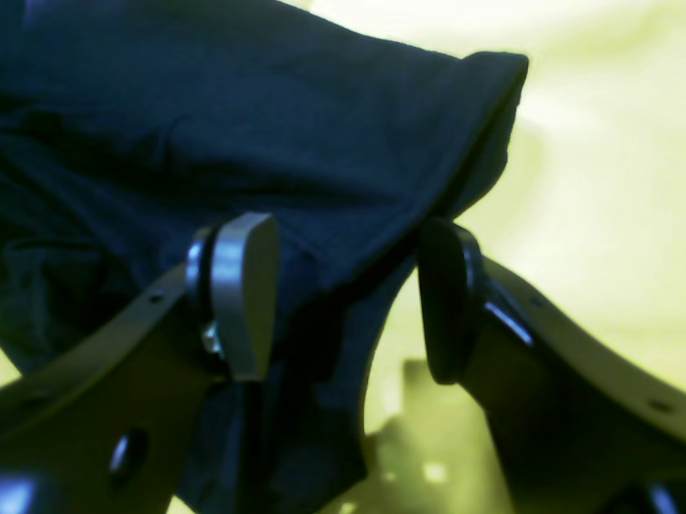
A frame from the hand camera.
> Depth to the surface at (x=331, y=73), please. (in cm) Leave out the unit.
15.3
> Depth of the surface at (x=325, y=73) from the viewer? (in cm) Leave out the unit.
15.4
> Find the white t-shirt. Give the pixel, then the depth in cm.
no white t-shirt in this image
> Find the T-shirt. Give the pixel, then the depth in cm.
(x=171, y=121), 15.2 centimetres
